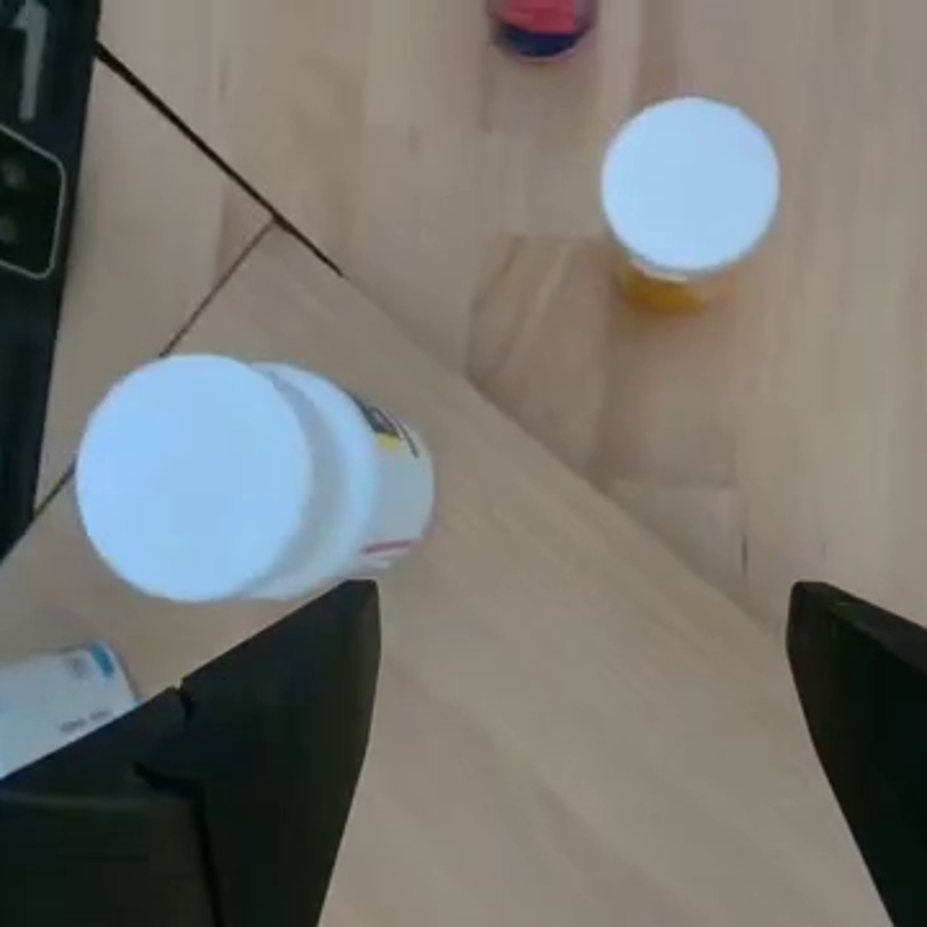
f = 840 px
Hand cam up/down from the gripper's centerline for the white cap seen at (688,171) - Up
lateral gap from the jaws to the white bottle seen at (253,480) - Left 5.5 cm
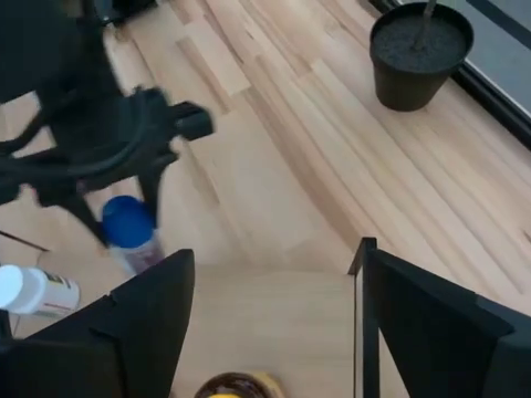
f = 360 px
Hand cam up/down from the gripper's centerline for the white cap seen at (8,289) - Down
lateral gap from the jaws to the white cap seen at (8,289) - Left 25.3 cm
